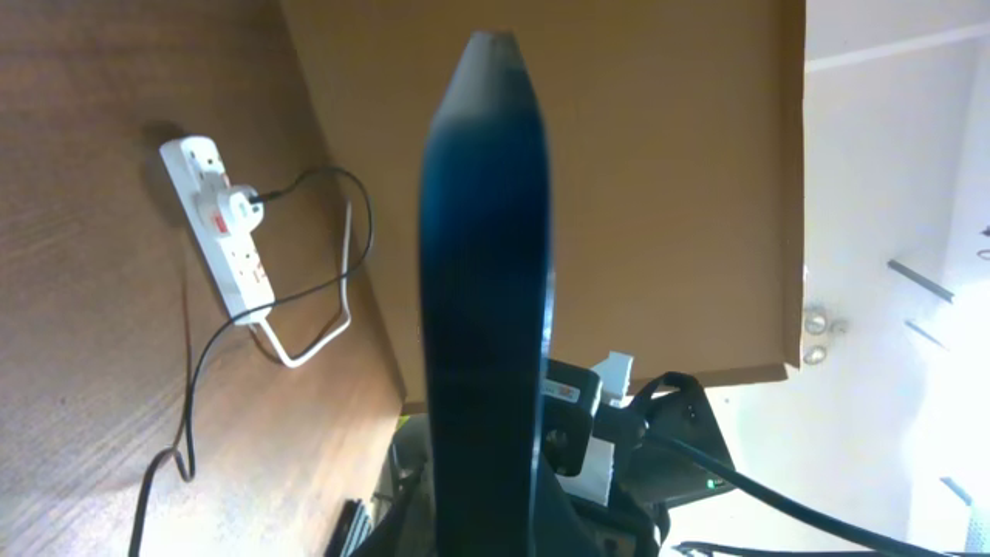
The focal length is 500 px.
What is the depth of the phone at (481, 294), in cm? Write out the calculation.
True size ≈ 1.3 cm
Endpoints: (421, 294), (549, 294)
Size in the image = 549 − 421 = 128 px
Depth = focal length × true size ÷ size in the image = 500 × 1.3 ÷ 128 = 5.1 cm
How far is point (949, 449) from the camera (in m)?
2.38
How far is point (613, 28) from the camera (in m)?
0.78
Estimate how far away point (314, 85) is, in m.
0.86
